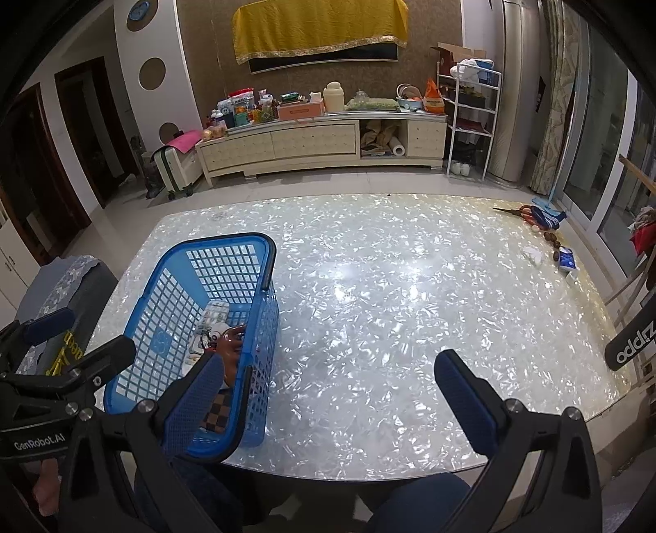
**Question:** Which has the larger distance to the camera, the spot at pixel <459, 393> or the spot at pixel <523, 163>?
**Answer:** Between the spot at pixel <523, 163> and the spot at pixel <459, 393>, the one that lies farther from the camera is the spot at pixel <523, 163>.

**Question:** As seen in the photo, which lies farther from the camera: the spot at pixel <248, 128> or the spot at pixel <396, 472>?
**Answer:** As for the spot at pixel <248, 128> and the spot at pixel <396, 472>, the farther away is the spot at pixel <248, 128>.

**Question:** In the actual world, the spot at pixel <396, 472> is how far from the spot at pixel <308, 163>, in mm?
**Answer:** A string stretched from the spot at pixel <396, 472> to the spot at pixel <308, 163> would measure 1731 millimetres.

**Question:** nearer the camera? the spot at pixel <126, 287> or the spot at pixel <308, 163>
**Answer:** Looking at the spot at pixel <126, 287> and the spot at pixel <308, 163>, what sits nearer the lens is the spot at pixel <126, 287>.

